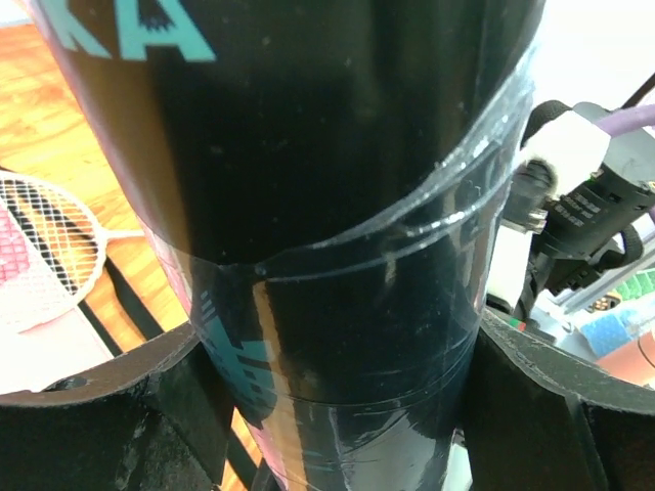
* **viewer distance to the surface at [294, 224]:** 2.4 in
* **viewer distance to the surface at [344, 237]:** 2.4 in
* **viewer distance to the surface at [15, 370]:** 15.0 in
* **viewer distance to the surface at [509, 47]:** 2.0 in
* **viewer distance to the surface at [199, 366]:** 3.4 in
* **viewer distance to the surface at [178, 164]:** 2.2 in
